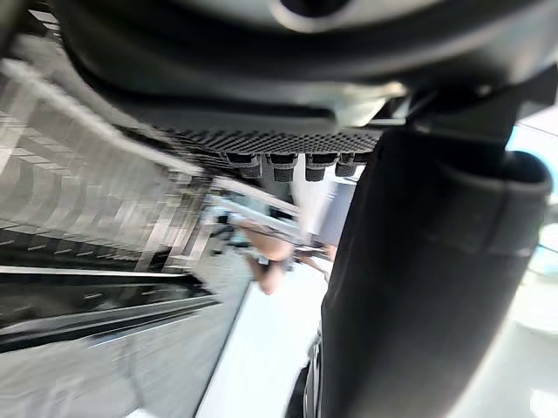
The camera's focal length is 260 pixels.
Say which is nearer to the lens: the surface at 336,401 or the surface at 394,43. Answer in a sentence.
From the camera's viewpoint, the closer of the surface at 336,401 and the surface at 394,43 is the surface at 394,43.
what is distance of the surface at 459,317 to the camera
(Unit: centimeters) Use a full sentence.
The distance between the camera and the surface at 459,317 comes out to 4.8 centimeters.
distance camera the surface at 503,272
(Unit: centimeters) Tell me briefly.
The depth of the surface at 503,272 is 4.5 centimeters.
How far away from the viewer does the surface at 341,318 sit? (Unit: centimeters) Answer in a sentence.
The surface at 341,318 appears at a camera distance of 6.3 centimeters.
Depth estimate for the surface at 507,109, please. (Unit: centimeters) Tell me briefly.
The surface at 507,109 sits 4.5 centimeters from the camera.
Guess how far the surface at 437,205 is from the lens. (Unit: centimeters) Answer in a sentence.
The camera is separated from the surface at 437,205 by 4.5 centimeters.
